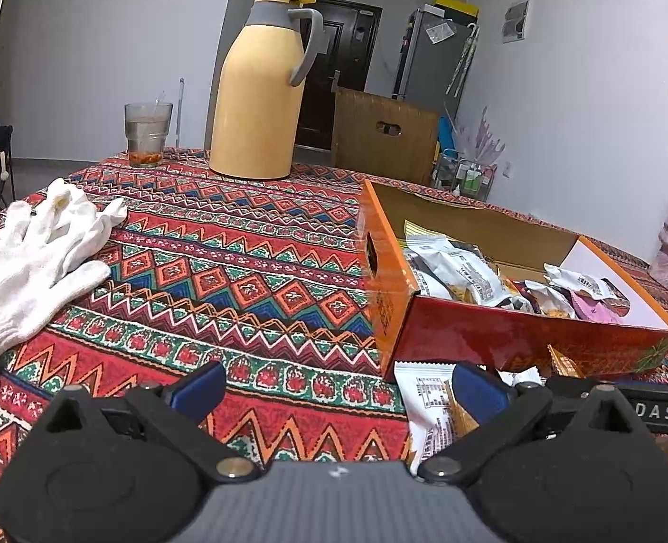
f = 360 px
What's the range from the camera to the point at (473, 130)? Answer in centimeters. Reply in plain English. From where the picture was taken, the point at (473, 130) is about 235.9 centimeters away.
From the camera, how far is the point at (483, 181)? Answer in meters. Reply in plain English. From where the picture was taken, the point at (483, 181) is about 1.999 meters away.
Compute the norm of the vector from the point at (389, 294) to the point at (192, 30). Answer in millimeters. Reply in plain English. The real-world distance between the point at (389, 294) and the point at (192, 30) is approximately 2776 millimeters.
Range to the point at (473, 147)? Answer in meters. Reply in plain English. Along the camera's viewing axis, the point at (473, 147) is 2.340 meters out.
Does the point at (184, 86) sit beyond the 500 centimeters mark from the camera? No
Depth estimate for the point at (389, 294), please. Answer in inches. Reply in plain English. The depth of the point at (389, 294) is 8.9 inches.
